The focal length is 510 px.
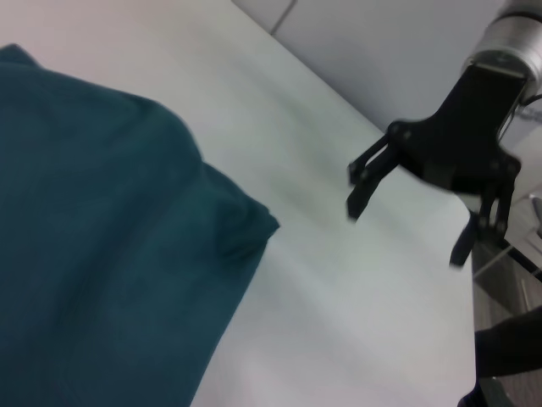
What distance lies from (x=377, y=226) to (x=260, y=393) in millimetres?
286

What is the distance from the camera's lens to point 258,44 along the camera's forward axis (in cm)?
72.3

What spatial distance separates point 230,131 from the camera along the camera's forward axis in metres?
0.514

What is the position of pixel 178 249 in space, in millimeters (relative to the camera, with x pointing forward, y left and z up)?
(358, 60, -30)

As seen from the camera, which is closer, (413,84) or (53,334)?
(53,334)

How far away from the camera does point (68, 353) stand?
10.48 inches

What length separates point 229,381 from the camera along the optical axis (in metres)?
0.313

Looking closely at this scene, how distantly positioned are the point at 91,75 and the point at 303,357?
0.289 m

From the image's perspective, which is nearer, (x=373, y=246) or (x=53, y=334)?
(x=53, y=334)

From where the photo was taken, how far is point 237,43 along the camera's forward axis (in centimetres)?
67.9

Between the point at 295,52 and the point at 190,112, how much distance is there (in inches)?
13.20

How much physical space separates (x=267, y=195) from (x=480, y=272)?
2.429 m

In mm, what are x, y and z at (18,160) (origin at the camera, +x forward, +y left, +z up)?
(332, 157, 29)

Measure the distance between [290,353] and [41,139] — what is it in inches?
8.85

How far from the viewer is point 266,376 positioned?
33.2cm

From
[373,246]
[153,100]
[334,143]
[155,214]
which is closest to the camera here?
[155,214]

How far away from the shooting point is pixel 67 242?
0.312m

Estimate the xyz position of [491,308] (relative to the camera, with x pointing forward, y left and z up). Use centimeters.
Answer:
(242.9, -105.5, -47.3)

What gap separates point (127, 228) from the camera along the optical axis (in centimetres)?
34.5

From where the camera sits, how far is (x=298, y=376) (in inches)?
13.70

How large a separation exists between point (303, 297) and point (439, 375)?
0.144m

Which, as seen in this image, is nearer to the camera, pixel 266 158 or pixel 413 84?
pixel 266 158

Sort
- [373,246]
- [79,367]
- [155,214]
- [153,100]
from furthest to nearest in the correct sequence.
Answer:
[373,246], [153,100], [155,214], [79,367]
